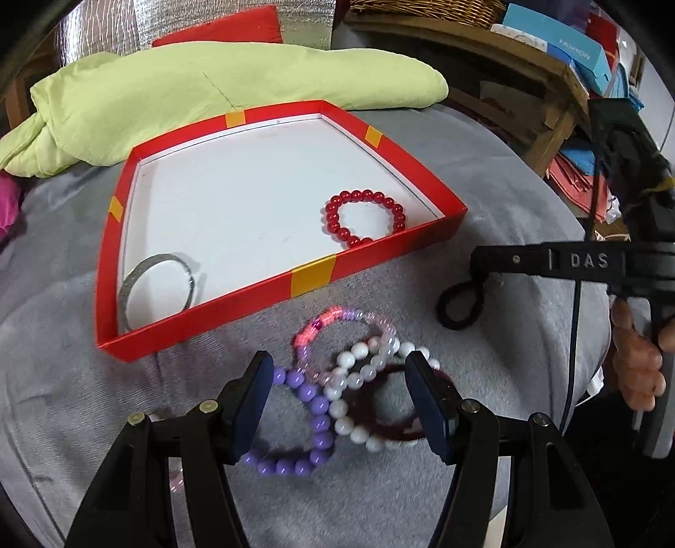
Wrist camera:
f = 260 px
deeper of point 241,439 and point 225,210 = point 225,210
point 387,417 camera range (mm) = 124
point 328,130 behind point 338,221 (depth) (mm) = 97
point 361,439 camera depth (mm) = 114
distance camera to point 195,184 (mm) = 207
